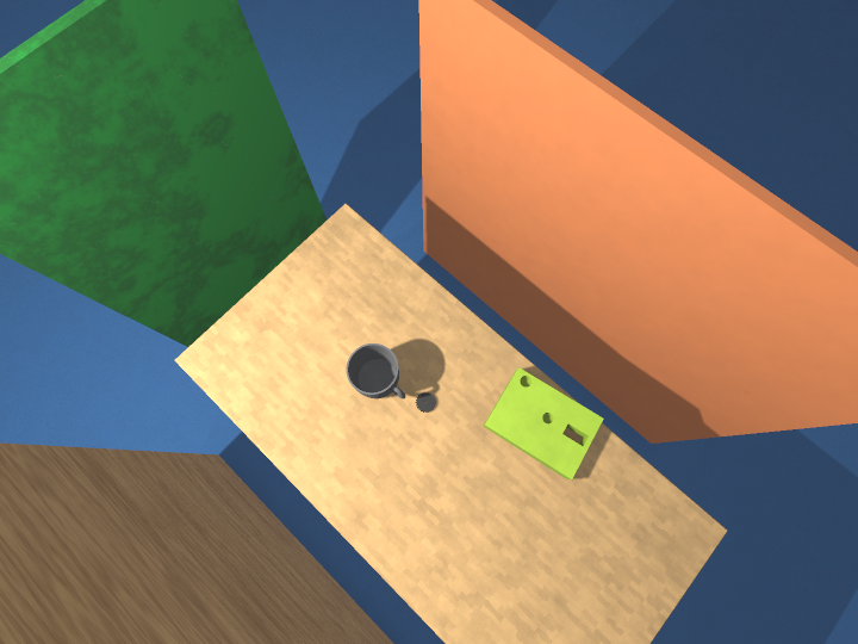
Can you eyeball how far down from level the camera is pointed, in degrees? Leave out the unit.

73

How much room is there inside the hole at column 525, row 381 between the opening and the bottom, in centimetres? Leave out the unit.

1.7

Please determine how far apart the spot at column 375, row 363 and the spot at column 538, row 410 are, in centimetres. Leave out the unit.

34.0

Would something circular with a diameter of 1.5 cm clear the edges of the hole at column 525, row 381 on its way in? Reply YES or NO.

YES

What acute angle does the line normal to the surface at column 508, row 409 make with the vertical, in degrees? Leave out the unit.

0

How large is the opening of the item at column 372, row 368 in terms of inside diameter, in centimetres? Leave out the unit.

9.0

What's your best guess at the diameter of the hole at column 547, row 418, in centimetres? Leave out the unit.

2.1

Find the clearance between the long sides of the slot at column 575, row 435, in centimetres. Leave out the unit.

2.3

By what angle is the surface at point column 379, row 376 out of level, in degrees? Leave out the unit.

0

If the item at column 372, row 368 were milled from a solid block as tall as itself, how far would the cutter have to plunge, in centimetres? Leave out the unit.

9.7

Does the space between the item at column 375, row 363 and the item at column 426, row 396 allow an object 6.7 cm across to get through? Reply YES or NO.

NO

